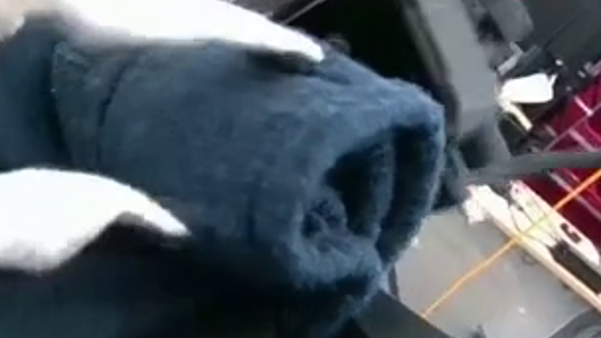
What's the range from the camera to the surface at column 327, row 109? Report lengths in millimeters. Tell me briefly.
That's 79 mm.
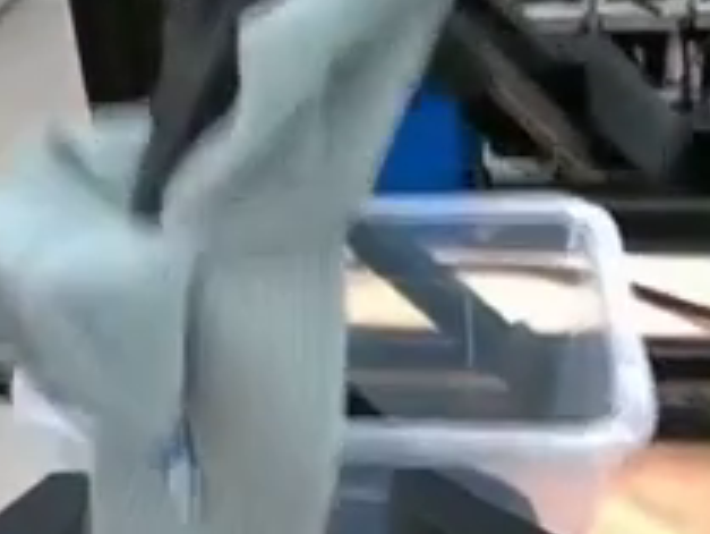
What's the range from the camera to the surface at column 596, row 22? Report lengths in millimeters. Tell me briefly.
That's 2279 mm.
